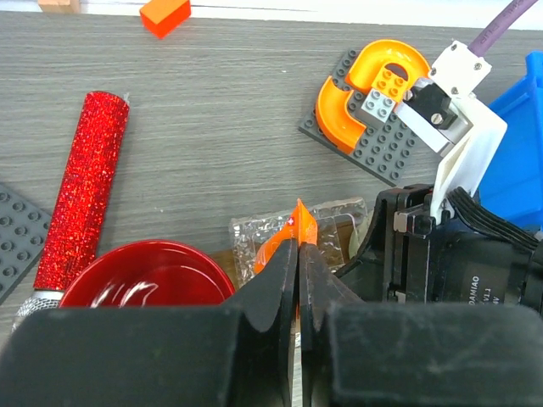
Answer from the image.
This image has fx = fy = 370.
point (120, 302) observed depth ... 300 mm
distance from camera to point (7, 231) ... 343 mm
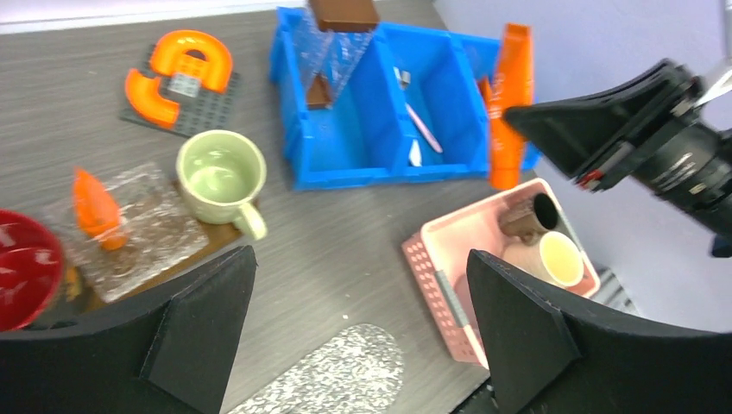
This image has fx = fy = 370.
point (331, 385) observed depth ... 476 mm
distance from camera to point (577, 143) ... 306 mm
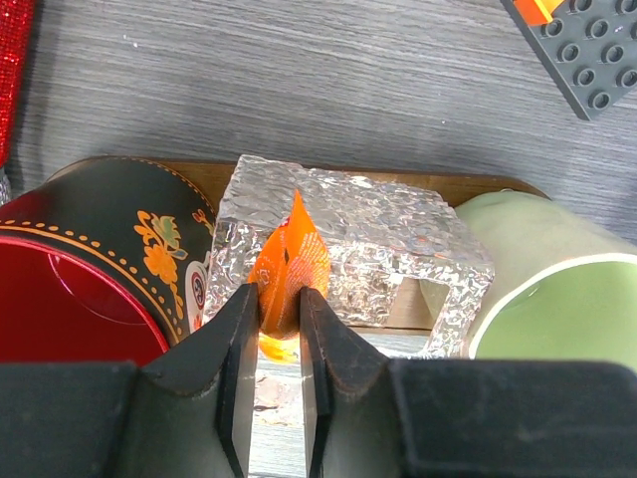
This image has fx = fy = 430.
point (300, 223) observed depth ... 141 mm
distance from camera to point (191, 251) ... 175 mm
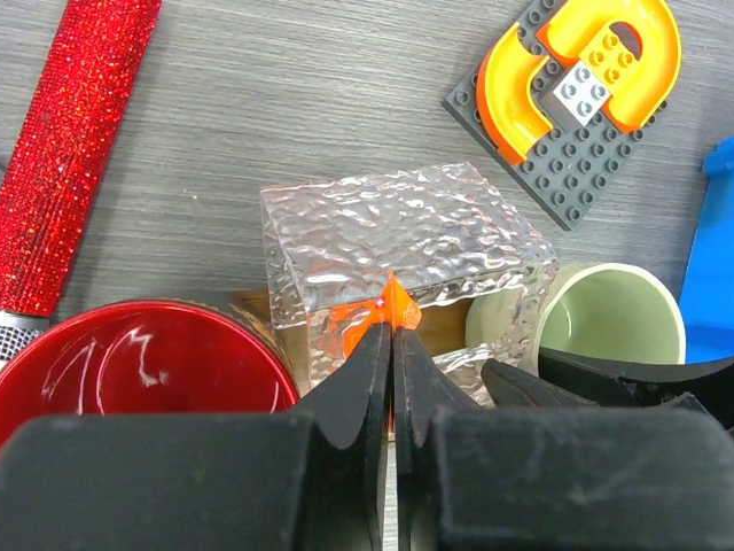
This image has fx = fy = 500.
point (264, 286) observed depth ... 309 mm
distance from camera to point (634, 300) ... 252 mm
